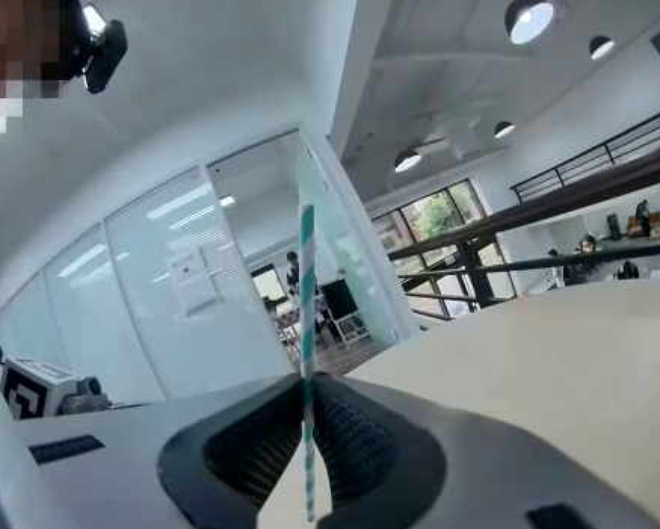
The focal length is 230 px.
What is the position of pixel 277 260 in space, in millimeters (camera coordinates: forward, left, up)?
(4638, 1096, 74)

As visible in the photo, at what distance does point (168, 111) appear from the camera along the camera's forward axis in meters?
1.567

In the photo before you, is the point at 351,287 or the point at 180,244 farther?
the point at 351,287

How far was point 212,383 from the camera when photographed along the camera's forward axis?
5.029 ft

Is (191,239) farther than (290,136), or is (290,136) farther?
(290,136)

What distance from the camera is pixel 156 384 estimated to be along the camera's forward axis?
144.3cm

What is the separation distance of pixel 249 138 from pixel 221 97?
22.67 inches

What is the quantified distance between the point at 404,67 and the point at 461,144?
1.625 m

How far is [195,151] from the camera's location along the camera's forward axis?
159.6 centimetres

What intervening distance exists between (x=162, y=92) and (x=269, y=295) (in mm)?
3892

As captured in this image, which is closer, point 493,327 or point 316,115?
point 493,327

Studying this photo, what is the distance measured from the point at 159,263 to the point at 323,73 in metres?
1.894

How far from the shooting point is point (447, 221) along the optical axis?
5477 mm

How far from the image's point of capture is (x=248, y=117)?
1.669 m

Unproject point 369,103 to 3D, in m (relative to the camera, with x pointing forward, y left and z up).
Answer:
(3.236, -0.678, 2.620)

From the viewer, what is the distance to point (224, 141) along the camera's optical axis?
1633 millimetres

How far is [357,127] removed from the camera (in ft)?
12.336

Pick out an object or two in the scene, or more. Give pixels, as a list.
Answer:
- counter (613, 365)
- straw (307, 304)
